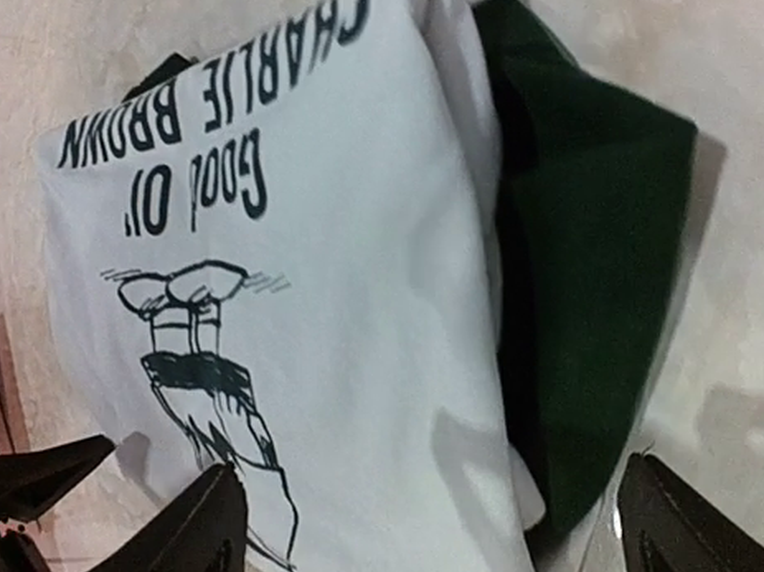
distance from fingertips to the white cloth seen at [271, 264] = 3.8 inches
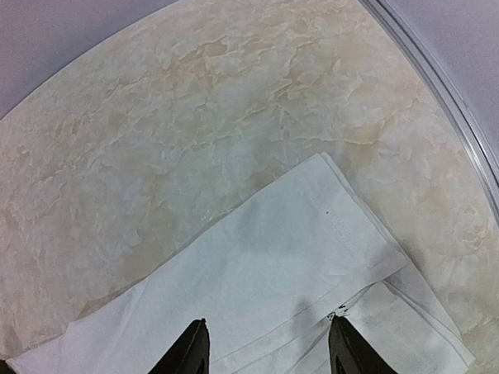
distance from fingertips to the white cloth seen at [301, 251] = 5.1 inches
